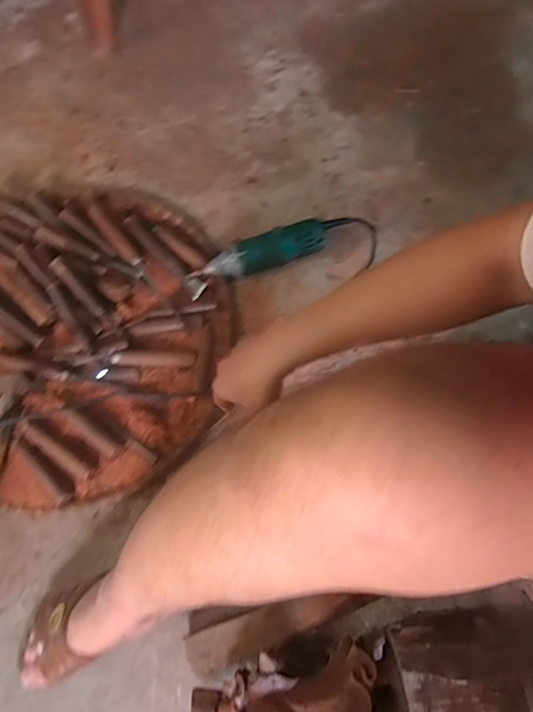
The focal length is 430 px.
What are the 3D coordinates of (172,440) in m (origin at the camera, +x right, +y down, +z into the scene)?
(-0.136, 0.123, 0.612)

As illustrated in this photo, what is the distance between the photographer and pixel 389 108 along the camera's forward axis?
78.6 centimetres

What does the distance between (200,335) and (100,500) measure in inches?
10.85

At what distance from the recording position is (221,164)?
769 mm

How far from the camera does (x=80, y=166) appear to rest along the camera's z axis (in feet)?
2.46

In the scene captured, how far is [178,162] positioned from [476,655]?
81.0 centimetres

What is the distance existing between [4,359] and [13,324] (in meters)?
0.05

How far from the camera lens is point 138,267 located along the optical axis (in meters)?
0.67

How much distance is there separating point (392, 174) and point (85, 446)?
0.65m

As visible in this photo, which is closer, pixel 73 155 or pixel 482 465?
pixel 482 465

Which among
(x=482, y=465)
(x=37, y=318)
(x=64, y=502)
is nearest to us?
(x=482, y=465)

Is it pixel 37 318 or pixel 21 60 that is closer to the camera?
pixel 37 318

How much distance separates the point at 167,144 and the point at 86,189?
0.16m

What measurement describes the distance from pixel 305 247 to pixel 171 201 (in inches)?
9.48

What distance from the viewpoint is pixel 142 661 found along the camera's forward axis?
51.1cm

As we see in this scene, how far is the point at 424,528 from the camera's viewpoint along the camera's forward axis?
0.18m

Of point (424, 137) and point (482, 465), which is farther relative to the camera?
point (424, 137)

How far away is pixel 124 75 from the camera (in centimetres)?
79.3

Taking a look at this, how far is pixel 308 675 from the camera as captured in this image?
456 mm

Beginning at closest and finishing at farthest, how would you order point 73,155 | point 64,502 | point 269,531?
point 269,531
point 64,502
point 73,155

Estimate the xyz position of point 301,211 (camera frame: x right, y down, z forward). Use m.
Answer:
(0.058, -0.237, 0.749)

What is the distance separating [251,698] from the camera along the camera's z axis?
0.44 m

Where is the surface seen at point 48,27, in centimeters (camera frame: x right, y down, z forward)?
(-38.3, -57.0, 80.2)
